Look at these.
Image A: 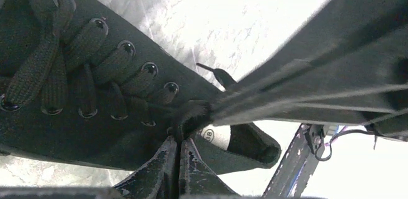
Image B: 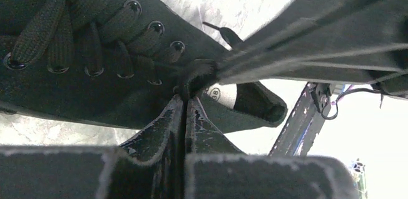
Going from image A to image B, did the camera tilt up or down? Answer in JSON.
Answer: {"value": "down"}
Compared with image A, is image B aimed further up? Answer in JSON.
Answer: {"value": "no"}
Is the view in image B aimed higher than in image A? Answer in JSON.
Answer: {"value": "no"}
